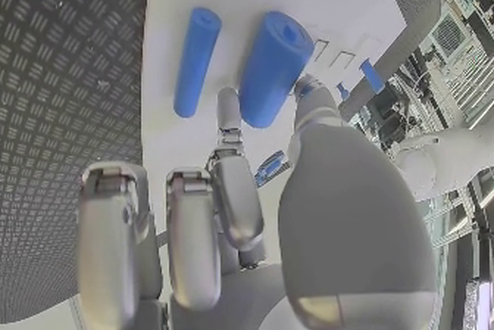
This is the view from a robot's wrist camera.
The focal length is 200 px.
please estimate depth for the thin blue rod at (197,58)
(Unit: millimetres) 85 millimetres.
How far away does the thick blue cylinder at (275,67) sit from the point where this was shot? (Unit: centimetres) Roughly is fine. 11 centimetres.
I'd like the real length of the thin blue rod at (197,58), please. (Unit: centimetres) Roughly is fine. 5 centimetres.
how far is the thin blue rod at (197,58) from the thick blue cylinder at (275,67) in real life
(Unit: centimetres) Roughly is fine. 4 centimetres.
